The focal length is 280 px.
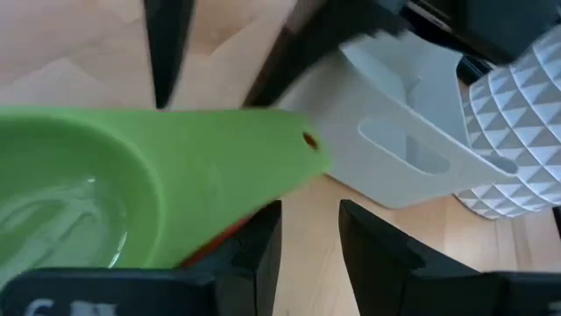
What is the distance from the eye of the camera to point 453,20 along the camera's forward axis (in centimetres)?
8.9

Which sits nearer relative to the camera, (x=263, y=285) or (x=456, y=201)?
(x=263, y=285)

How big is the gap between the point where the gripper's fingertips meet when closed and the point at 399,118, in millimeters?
68

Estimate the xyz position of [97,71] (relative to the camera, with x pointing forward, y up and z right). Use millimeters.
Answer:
(157, 50, -103)

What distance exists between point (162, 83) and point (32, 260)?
0.071m

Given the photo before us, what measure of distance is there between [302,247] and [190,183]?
0.358ft

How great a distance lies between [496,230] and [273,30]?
0.949 ft

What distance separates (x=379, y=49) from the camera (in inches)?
11.95

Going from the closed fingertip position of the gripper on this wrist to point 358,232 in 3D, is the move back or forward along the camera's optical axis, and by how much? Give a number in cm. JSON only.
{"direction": "back", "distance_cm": 2.6}

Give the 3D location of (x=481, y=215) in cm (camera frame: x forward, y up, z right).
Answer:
(26.9, -5.2, 19.0)

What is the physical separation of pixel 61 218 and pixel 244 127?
5.6 centimetres

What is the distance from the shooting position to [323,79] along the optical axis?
0.140 meters

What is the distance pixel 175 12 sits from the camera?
0.097 meters

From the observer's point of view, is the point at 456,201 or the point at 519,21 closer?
the point at 519,21

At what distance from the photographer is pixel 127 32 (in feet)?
0.585

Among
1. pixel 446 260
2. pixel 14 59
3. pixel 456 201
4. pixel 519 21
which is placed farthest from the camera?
pixel 456 201

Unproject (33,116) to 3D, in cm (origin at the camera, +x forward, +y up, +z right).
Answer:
(6.6, 1.1, -5.9)

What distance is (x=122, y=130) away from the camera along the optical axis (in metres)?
0.072

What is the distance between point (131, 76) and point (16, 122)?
0.111 meters

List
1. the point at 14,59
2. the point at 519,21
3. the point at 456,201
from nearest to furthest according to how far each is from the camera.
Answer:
the point at 519,21
the point at 14,59
the point at 456,201

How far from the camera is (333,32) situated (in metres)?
0.097

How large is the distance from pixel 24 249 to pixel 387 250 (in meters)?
0.087

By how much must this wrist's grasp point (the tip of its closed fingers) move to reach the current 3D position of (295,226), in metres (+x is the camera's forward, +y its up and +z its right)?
(0.062, -0.020, -0.002)

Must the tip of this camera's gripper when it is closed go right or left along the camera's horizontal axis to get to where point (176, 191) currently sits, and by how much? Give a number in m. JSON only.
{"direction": "left", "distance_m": 0.037}

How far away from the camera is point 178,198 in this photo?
7.0 centimetres

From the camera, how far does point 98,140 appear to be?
71 millimetres

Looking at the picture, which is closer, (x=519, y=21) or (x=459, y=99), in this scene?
(x=519, y=21)
